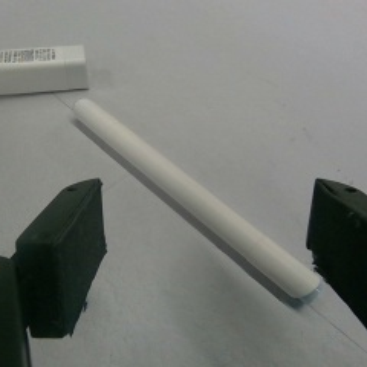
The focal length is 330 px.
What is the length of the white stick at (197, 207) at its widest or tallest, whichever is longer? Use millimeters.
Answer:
Measured along its longest side, the white stick at (197, 207) is about 143 millimeters.
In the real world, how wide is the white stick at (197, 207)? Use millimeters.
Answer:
The white stick at (197, 207) has a width of 12 millimeters.
